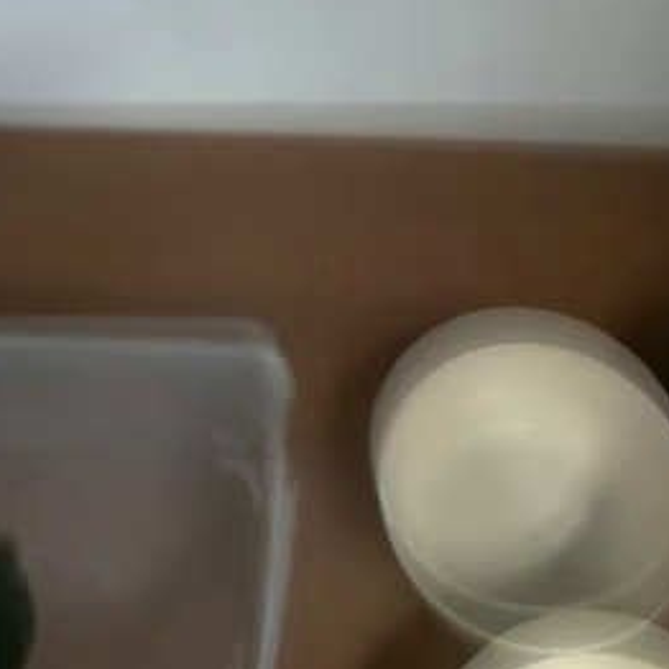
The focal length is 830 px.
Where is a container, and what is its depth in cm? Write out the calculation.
Position in the image: (542, 506)
Endpoints: (512, 309), (553, 610)
Size in pixels = sqrt((553 - 512)**2 + (610 - 309)**2) = 304 px
Physical size ~ 19.5 cm
Depth = focal length * physical size / size in pixels = 830 * 19.5 / 304 = 53.2 cm
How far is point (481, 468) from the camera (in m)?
0.500
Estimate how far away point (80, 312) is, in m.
0.534
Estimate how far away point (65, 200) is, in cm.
58.4
